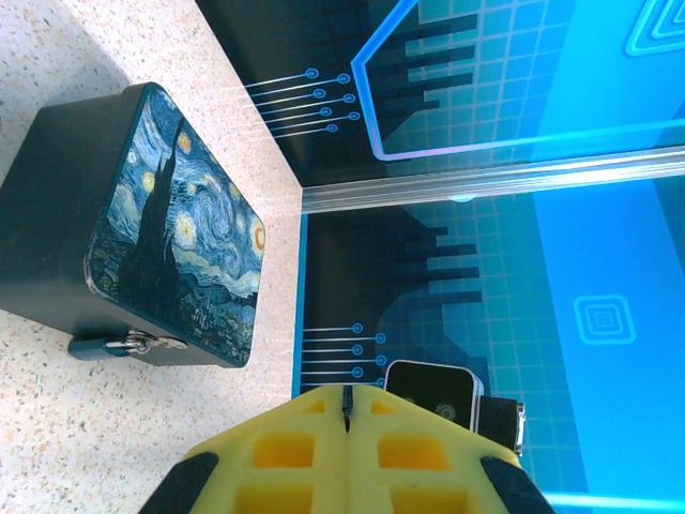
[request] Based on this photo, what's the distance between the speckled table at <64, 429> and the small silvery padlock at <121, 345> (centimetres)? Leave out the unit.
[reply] 5.9
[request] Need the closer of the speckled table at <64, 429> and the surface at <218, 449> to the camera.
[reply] surface at <218, 449>
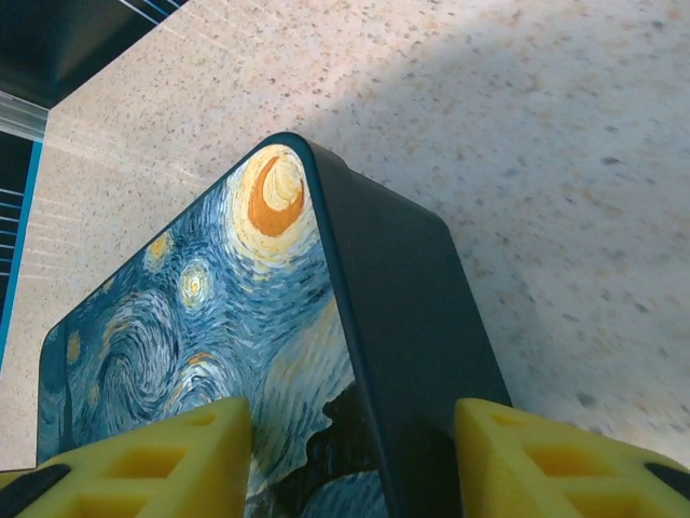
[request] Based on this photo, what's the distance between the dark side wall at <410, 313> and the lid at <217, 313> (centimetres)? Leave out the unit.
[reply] 5.0
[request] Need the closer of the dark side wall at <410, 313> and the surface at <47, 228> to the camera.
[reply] dark side wall at <410, 313>
